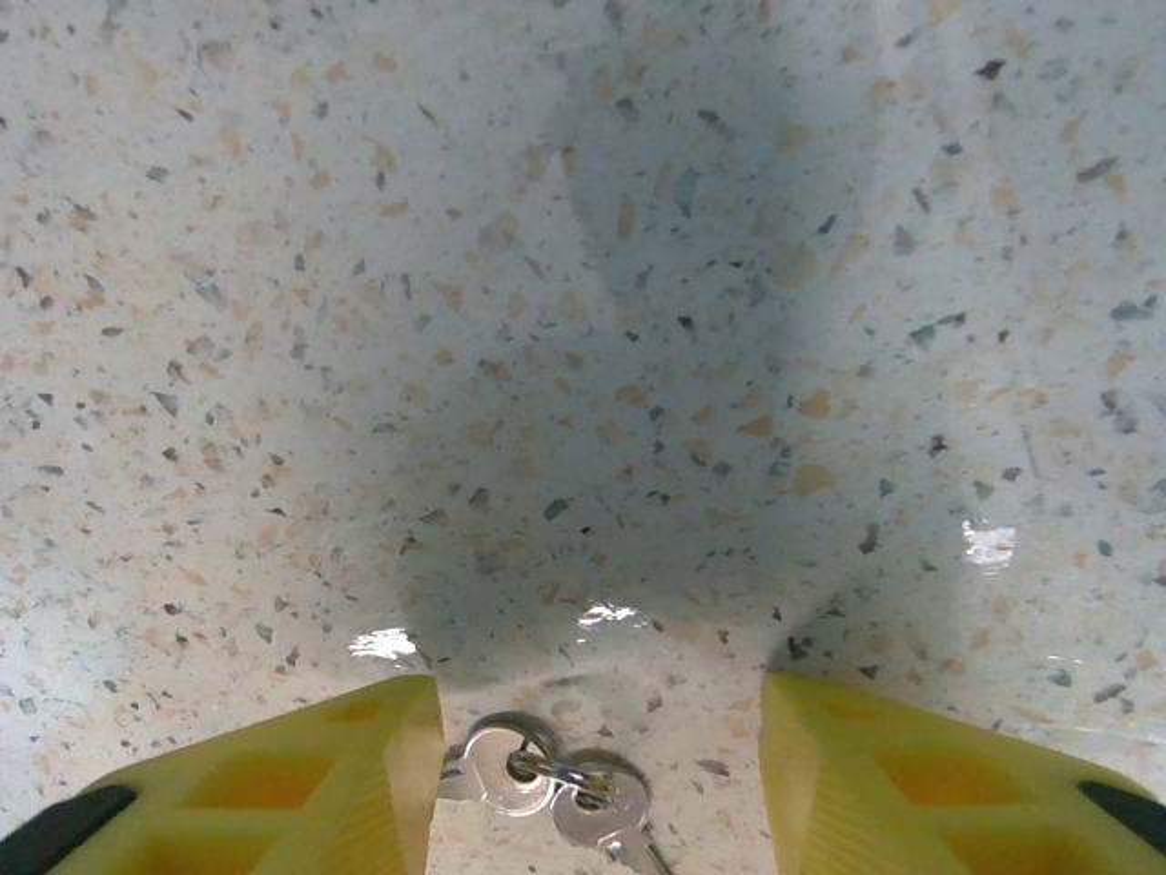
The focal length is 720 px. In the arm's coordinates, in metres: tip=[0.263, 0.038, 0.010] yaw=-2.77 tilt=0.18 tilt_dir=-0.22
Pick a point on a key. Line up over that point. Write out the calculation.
Key: at (545, 775)
Where the gripper would land: (599, 695)
Gap right in the image ~ -0.007 m
Gap up in the image ~ -0.015 m
Image right, in the arm's axes = (cos(yaw), sin(yaw)) = (cos(-2.77), sin(-2.77)) = (-0.932, -0.363)
Image up, in the arm's axes = (-sin(yaw), cos(yaw)) = (0.363, -0.932)
Move = gap right * image right + gap up * image up = -0.007 * (-0.932, -0.363) + (-0.015) * (0.363, -0.932) = (0.001, 0.017) m
New position = tip + move = (0.263, 0.038) + (0.001, 0.017) = (0.264, 0.055) m
Length of the move = sqrt(0.001**2 + 0.017**2) = 0.017 m
Already lined up (within 0.02 m)? 0.017 < 0.02, so yes
